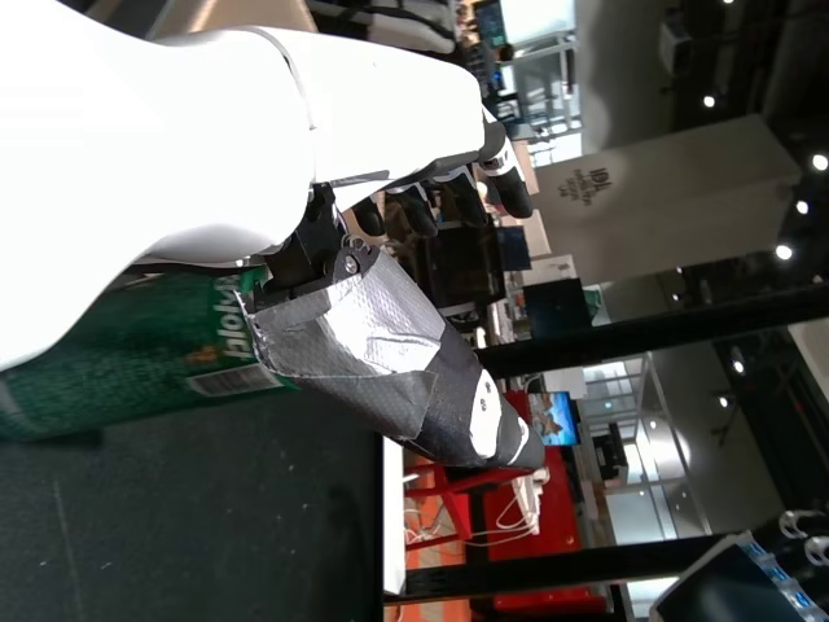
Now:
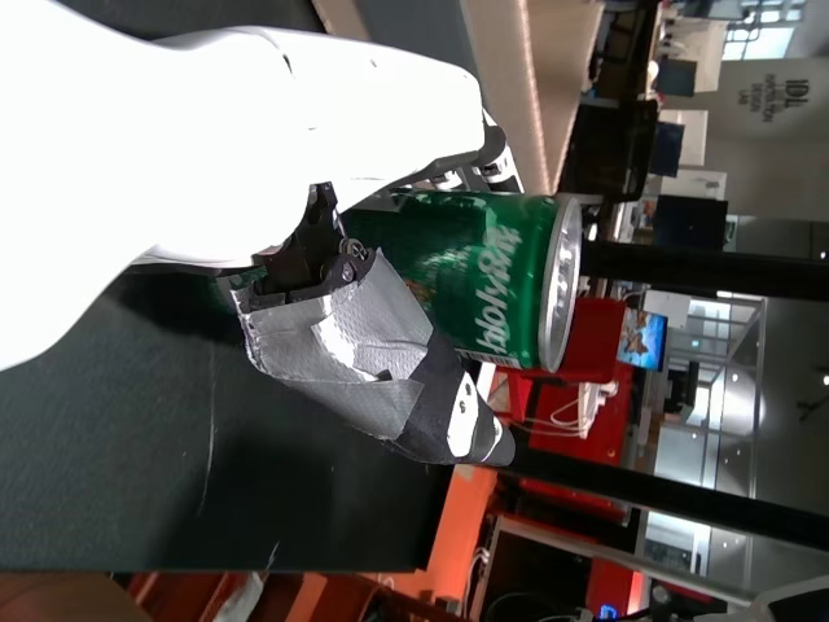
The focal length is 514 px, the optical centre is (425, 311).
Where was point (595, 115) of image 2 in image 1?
[447, 236]
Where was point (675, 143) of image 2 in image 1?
[520, 241]
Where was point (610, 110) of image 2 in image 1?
[457, 229]
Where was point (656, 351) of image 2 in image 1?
[569, 426]
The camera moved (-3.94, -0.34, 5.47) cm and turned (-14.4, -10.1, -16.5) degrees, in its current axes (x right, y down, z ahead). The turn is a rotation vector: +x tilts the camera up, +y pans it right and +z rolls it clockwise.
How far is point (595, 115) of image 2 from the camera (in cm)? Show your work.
Match in image 1: (447, 236)
Lens distortion: small
Corrected for the turn = (447, 236) rotated by (14.4, 10.1, 16.5) degrees = (586, 118)
Disparity in x = 586 - 595 = -9 px, too small to triangulate
Depth ~ 232.7 cm
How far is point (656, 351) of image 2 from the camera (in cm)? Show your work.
Match in image 1: (569, 426)
Lens distortion: small
Corrected for the turn = (569, 426) rotated by (14.4, 10.1, 16.5) degrees = (643, 350)
Disparity in x = 643 - 656 = -13 px
Pixels from centre = 643 - 425 = 218 px
Depth = (focal length * move right - pixels from centre * move ahead) / disparity = (514 * (-3.94) - 218 * 5.47) / (-13) = (-2025.16 - 1192.46) / (-13) = -3217.62 / (-13) = 247.5 cm
